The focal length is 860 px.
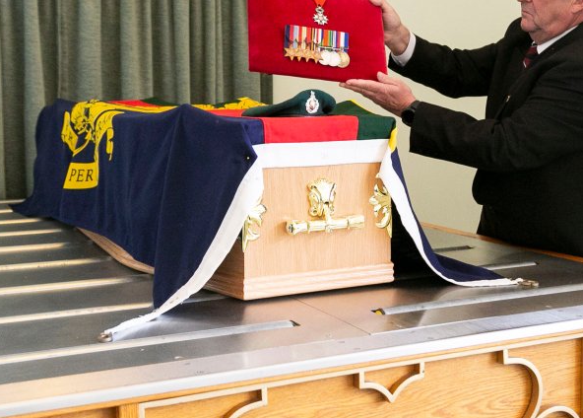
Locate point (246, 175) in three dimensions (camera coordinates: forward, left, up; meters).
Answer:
(1.35, 0.07, 0.05)

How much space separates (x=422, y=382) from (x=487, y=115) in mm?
1163

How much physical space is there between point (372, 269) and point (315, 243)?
131mm

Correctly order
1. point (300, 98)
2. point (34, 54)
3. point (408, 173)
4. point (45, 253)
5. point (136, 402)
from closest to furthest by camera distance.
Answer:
point (136, 402), point (300, 98), point (45, 253), point (34, 54), point (408, 173)

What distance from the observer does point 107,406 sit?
1.00m

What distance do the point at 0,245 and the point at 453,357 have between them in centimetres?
115

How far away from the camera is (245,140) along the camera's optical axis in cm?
135

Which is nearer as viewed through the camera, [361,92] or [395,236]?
[395,236]

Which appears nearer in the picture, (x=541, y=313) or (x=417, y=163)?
(x=541, y=313)

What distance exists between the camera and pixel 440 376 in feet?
4.04

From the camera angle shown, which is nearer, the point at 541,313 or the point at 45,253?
the point at 541,313

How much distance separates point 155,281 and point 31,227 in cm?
95

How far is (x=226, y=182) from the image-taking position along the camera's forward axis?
4.45 feet

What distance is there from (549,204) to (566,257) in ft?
0.42

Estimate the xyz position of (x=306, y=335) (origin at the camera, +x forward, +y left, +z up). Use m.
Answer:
(1.21, -0.02, -0.18)

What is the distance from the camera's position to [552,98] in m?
1.84

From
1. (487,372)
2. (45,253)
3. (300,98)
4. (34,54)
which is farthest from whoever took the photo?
(34,54)

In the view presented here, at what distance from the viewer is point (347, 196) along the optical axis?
148 centimetres

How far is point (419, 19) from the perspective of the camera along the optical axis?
3457mm

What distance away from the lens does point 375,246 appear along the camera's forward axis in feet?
5.01

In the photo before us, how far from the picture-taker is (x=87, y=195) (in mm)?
2018

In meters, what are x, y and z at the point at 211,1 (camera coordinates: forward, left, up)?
(2.99, 0.28, 0.72)

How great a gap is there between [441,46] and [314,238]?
3.65 feet
